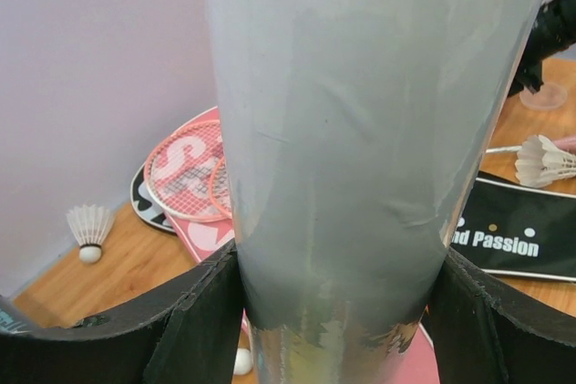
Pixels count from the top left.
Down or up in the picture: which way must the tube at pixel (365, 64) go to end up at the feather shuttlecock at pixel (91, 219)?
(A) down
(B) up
(A) down
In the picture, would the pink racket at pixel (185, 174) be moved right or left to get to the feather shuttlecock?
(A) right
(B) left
(B) left
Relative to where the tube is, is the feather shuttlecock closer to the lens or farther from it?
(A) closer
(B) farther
(B) farther
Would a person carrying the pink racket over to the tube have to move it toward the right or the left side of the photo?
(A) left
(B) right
(B) right
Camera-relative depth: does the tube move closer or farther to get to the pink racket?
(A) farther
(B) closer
(A) farther
